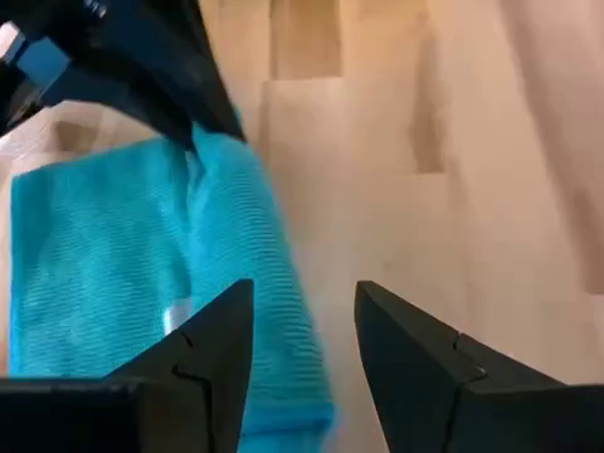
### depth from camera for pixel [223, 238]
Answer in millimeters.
about 155 millimeters

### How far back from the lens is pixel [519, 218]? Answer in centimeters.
about 17.6 centimeters

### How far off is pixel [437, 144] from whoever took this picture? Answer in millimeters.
about 194 millimeters

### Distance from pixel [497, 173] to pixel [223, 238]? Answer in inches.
about 4.9 inches

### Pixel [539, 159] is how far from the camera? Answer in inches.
about 7.4 inches

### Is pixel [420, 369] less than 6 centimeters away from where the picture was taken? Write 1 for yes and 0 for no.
0

